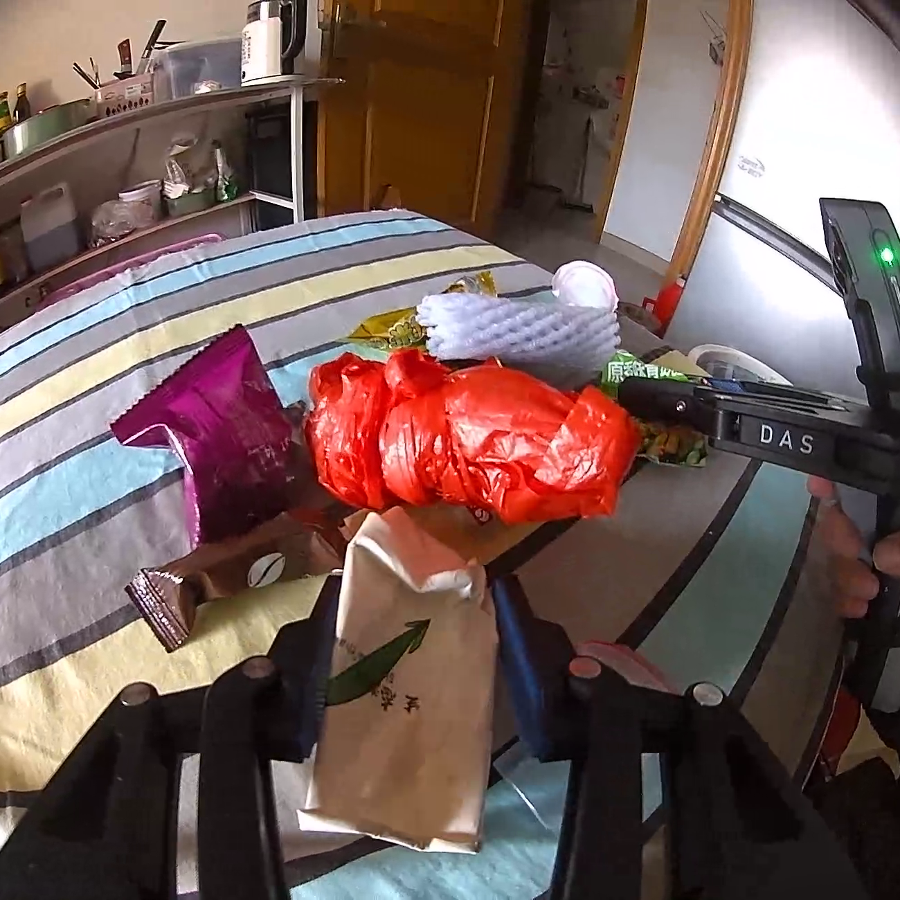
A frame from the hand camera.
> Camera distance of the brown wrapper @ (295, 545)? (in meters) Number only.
0.125
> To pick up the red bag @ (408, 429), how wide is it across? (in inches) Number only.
1.6
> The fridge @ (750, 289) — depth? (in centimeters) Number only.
52.4
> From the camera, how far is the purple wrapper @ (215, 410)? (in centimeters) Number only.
13.1
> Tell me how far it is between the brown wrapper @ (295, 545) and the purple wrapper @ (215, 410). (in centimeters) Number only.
5.3
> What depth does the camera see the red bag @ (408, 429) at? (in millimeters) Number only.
123
